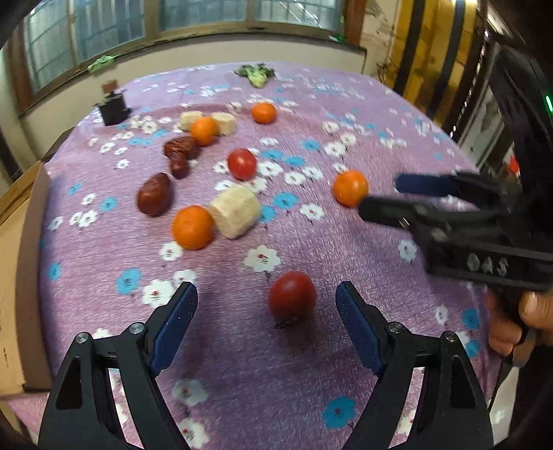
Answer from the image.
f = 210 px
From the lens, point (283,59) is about 41 inches away.
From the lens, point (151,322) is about 3 inches away.
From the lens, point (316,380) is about 4 inches away.
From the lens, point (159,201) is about 7 inches away.
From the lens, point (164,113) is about 12 inches away.
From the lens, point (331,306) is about 5 inches away.
